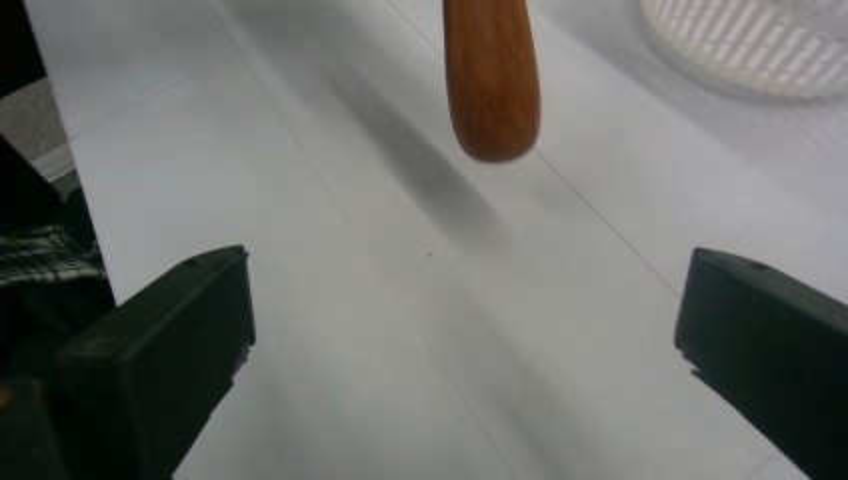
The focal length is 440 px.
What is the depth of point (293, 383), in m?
0.173
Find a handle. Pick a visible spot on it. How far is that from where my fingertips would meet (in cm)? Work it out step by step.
Where the fingertips would meet: pixel (457, 265), depth ≈ 11.2 cm
Handle: pixel (493, 75), depth ≈ 12.3 cm
Forward = object depth − fingertip depth = 12.3 − 11.2 = 1.1 cm
Right of the fingertips ≈ 1.1 cm
Down from the fingertips ≈ -5.3 cm
Distance = √(forward² + right² + down²) = √(1.1² + 1.1² + (-5.3)²) = 5.5 cm
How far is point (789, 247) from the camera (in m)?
0.174
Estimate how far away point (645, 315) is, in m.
0.169
